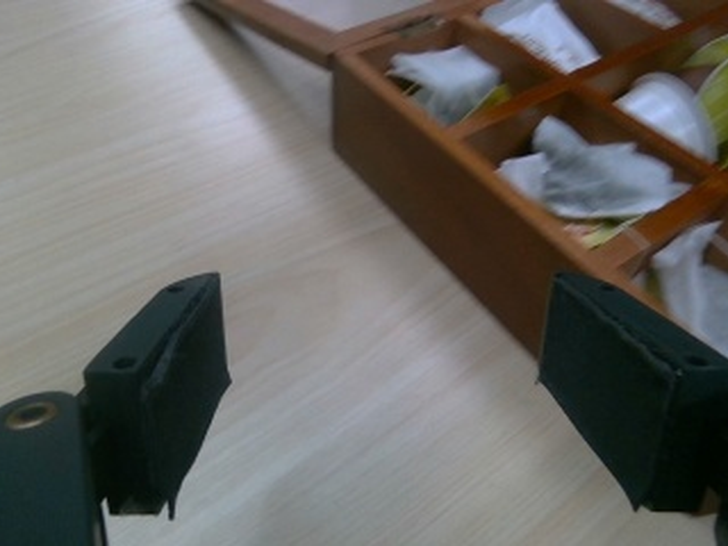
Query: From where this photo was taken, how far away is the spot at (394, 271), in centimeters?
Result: ~19.7 centimeters
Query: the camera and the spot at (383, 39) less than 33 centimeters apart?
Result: Yes
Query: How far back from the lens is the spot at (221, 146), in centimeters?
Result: ~23.5 centimeters
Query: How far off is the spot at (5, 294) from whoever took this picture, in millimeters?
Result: ~179 millimeters
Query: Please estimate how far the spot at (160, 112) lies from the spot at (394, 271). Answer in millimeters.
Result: ~152 millimeters
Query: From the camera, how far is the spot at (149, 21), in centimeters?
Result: ~30.1 centimeters
